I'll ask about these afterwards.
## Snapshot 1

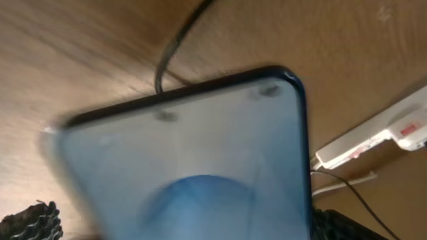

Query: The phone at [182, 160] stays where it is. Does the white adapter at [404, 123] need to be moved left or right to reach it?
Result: left
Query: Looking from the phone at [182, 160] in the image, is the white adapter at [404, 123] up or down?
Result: up
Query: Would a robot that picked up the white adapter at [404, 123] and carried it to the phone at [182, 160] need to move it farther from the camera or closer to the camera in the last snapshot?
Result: closer
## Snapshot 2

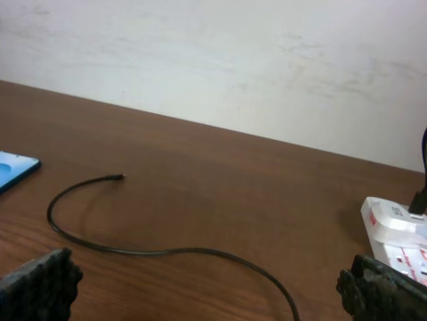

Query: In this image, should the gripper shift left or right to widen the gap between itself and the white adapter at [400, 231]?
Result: left
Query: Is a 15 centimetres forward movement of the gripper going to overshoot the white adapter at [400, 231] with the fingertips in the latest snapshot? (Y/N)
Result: N
